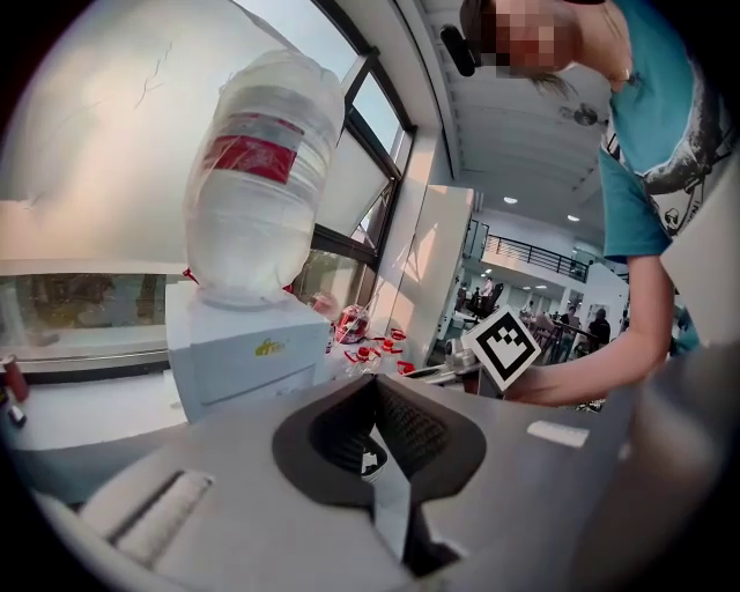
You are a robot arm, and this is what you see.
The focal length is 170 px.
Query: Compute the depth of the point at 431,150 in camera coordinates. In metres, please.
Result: 1.356
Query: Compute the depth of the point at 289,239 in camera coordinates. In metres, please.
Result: 0.269
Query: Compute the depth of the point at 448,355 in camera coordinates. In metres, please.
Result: 0.215
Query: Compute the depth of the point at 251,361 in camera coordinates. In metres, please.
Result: 0.224
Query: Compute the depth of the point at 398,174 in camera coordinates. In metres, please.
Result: 1.417
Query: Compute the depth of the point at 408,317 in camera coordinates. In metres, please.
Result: 1.486
